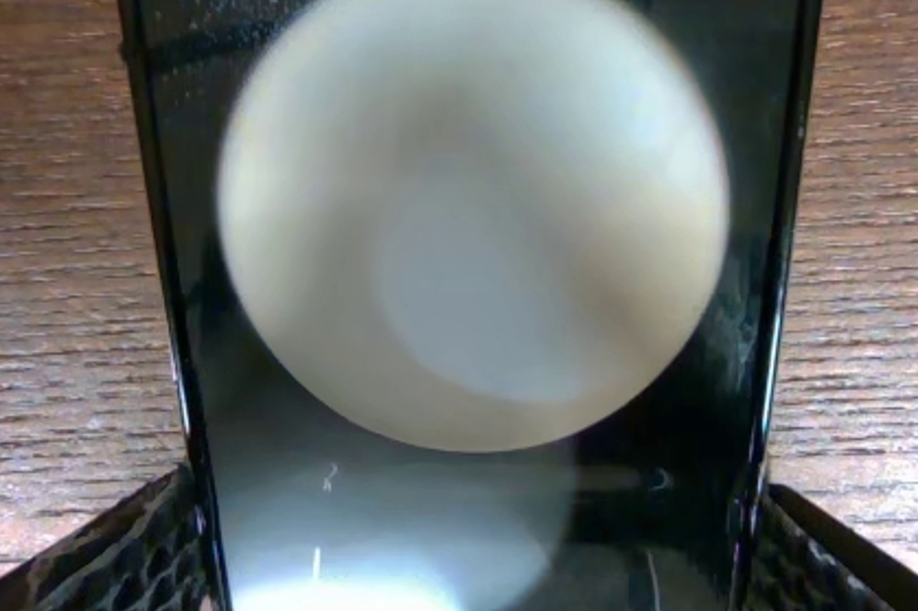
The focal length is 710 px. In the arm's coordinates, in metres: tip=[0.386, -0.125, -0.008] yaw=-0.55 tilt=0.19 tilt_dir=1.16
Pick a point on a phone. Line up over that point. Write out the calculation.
Phone: at (572, 539)
Spot straight below the gripper: (481, 520)
Error right in the picture ≈ 0.012 m
Error up in the picture ≈ -0.001 m
Picture right, in the arm's axes = (cos(yaw), sin(yaw)) = (cos(-0.55), sin(-0.55)) = (0.853, -0.523)
Picture up, in the arm's axes = (-sin(yaw), cos(yaw)) = (0.523, 0.853)
Move = error right · picture right + error up · picture up = 0.012 · (0.853, -0.523) + (-0.001) · (0.523, 0.853) = (0.010, -0.007) m
Target = tip + move = (0.386, -0.125) + (0.010, -0.007) = (0.396, -0.132) m
Distance to move = √(0.010² + (-0.007)²) = 0.012 m
Lined up before moving (within 0.02 m)? 0.012 < 0.02, so yes
